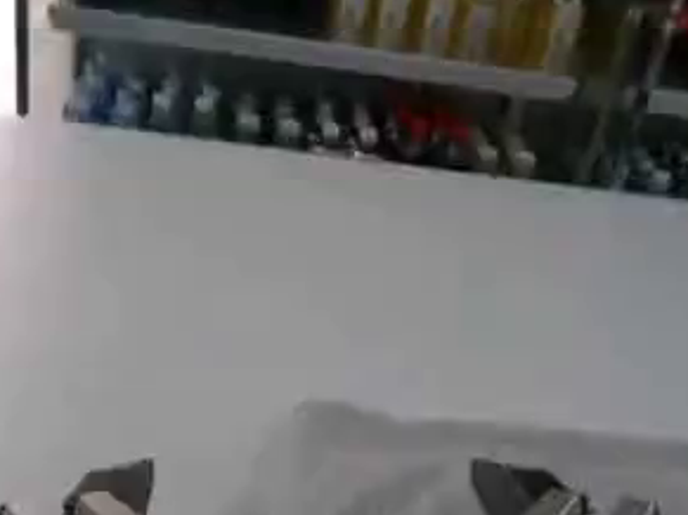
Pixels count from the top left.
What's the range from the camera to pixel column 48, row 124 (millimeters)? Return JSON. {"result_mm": 568}
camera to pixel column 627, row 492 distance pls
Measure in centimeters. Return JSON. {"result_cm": 31.6}
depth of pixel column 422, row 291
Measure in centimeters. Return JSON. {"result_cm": 44.1}
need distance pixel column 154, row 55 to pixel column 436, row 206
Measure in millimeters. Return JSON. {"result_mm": 1097}
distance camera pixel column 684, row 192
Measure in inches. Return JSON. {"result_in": 59.6}
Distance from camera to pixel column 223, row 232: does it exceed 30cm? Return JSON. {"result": true}
